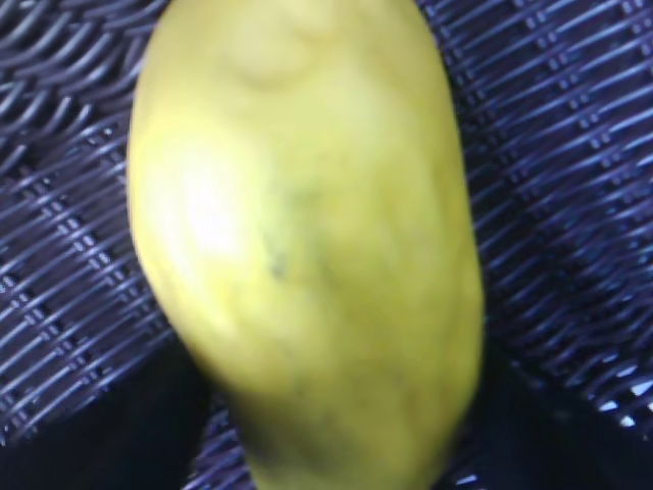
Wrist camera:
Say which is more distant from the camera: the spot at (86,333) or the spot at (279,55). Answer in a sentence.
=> The spot at (86,333), it's more distant.
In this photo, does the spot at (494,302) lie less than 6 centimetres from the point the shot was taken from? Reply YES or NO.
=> NO
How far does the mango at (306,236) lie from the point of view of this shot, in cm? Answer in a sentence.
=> I'd say 8.1 centimetres.
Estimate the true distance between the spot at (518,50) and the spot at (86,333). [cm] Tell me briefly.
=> Roughly 13.5 centimetres in a straight line.
